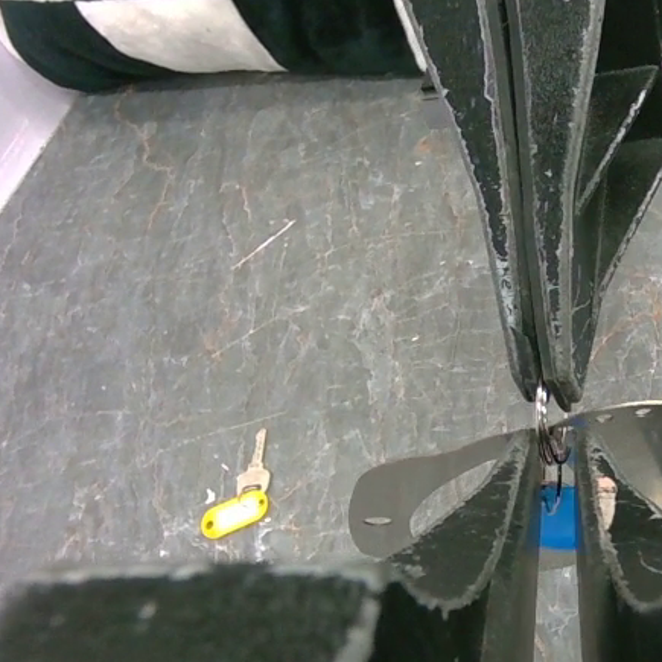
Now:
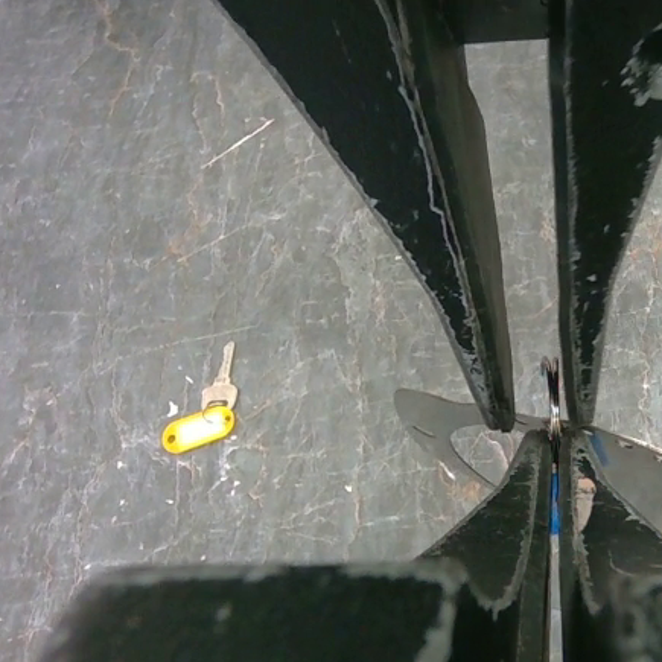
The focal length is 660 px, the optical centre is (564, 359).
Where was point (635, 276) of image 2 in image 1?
[638, 340]
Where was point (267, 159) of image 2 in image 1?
[290, 256]
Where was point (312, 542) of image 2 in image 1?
hidden
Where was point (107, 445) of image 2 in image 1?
[150, 534]
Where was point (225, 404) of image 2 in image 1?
[259, 488]
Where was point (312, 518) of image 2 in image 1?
hidden
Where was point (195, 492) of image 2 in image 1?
hidden
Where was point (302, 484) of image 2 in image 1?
[333, 561]
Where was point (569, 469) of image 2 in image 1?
on the gripper
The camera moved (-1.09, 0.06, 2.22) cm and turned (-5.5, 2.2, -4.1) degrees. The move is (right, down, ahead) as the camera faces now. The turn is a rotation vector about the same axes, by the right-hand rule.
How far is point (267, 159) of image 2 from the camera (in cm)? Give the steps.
Same point in image 1: (290, 256)
Lens distortion: small
Without the rotation = (290, 256) rotated by (5.5, -2.2, 4.1) degrees = (264, 166)
Shift in y = 166 − 159 = 7 px, too small to triangulate
Depth ≈ 52.4 cm
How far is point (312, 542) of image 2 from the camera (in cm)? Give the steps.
Same point in image 1: hidden, so can't triangulate
Depth ≈ 39.6 cm
